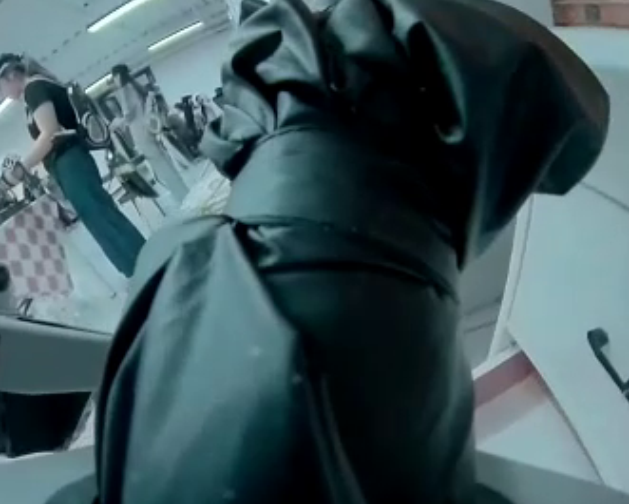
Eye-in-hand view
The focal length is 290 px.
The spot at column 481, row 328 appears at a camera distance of 30.9 inches.
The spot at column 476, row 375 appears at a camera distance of 12.3 inches.
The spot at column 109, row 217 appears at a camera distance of 51.5 inches.
